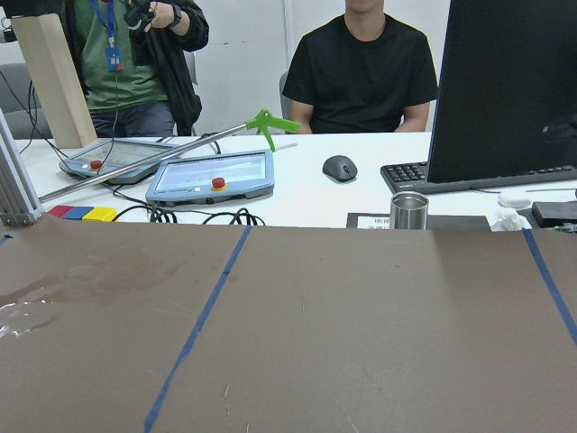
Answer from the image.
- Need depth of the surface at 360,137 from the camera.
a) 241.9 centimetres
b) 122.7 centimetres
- b)
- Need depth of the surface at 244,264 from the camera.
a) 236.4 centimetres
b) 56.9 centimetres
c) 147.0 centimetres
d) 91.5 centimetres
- b)
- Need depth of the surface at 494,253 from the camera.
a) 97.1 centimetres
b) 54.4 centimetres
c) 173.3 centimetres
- b)
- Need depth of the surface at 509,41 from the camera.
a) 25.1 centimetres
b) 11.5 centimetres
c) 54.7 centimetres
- c)
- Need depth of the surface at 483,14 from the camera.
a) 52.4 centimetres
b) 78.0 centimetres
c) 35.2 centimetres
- a)
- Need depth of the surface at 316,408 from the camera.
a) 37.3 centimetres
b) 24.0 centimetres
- a)
